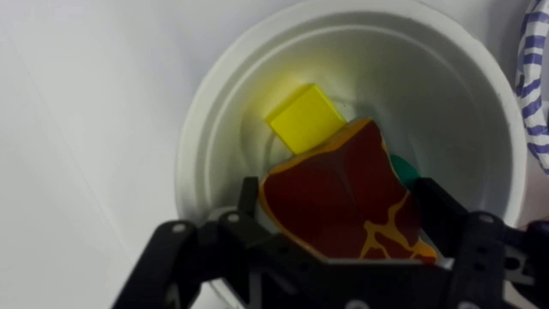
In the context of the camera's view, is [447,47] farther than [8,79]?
No

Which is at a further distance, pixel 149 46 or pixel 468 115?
pixel 149 46

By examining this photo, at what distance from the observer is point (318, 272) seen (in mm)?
82

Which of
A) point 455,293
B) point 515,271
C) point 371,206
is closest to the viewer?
point 455,293

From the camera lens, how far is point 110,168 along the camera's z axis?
187 millimetres

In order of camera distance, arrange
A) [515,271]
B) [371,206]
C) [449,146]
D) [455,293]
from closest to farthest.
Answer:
[455,293] → [515,271] → [371,206] → [449,146]

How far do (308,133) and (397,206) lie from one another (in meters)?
0.058

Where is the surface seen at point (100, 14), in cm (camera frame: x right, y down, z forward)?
(-9.8, -7.9, 17.5)

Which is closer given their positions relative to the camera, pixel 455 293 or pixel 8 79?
pixel 455 293

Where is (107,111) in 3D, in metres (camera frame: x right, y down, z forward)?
(-0.098, -0.026, 0.182)

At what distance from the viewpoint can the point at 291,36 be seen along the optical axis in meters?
0.130

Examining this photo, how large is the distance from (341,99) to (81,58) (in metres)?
0.148

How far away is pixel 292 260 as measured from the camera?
0.288 feet

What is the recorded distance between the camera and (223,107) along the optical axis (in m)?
0.138

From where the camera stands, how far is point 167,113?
18.5cm

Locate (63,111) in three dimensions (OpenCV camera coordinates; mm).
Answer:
(-122, -25, 180)

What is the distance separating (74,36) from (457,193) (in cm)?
23.3

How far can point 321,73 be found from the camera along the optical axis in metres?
0.164

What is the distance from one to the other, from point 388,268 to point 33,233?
20.3 cm

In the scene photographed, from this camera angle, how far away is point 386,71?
158 mm

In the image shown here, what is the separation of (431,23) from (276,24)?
6.2 centimetres

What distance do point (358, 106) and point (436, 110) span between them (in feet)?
0.133

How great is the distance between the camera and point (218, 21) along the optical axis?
7.11 inches
